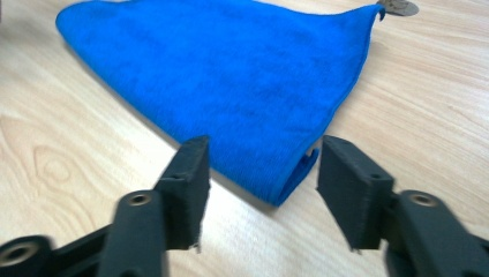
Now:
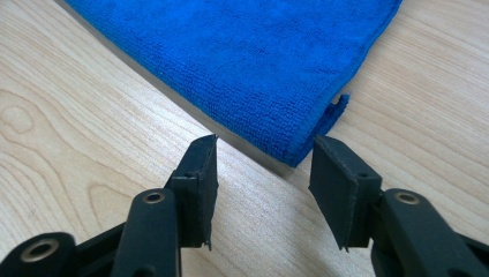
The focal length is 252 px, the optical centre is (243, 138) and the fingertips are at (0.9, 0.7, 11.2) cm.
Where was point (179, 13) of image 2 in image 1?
[187, 84]
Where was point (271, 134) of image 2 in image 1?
[258, 181]
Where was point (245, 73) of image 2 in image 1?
[238, 133]
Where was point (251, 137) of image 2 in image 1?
[243, 184]
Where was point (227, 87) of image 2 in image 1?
[224, 145]
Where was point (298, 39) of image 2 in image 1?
[280, 103]
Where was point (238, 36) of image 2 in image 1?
[233, 101]
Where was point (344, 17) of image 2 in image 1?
[317, 85]
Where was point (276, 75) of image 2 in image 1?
[262, 134]
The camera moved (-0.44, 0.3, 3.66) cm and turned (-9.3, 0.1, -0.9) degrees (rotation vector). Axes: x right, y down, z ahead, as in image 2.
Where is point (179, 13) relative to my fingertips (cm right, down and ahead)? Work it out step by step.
In image 1: (187, 84)
Lens distortion: small, but the shift is too small to rely on once the turn is undone
Estimated depth ≈ 17.1 cm
Right of the camera = (x - centre x) · depth / focal length = (179 - 243) · 17.1 / 252 = -4.3 cm
Down from the camera = (y - centre y) · depth / focal length = (13 - 138) · 17.1 / 252 = -8.5 cm
Offset = (right, down, depth) - fingertips = (-4.3, -8.5, 17.1) - (0.9, 0.7, 11.2) = (-5.2, -9.2, 5.9) cm
Would closing now pinch that exact spot? no
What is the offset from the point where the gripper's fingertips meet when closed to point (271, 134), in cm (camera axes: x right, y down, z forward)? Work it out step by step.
In image 1: (258, 181)
Lens distortion: small
With the camera's turn undone = (258, 181) rotated by (9.3, -0.1, 0.9) degrees = (257, 140)
Disparity in x = 257 - 271 = -14 px
Pixels from centre = 257 - 243 = 14 px
Depth = (focal length · move right - pixels from centre · move ahead) / disparity = (252 · (-0.44) - 14 · 3.66) / (-14) = (-110.88 - 51.24) / (-14) = -162.12 / (-14) = 11.6 cm
Right of the camera = (x - centre x) · depth / focal length = (271 - 243) · 11.6 / 252 = 1.3 cm
Down from the camera = (y - centre y) · depth / focal length = (134 - 138) · 11.6 / 252 = -0.2 cm
Offset = (right, down, depth) - fingertips = (1.3, -0.2, 11.6) - (0.9, 0.7, 11.2) = (0.4, -0.9, 0.4) cm
Would closing now pinch that exact spot? maybe
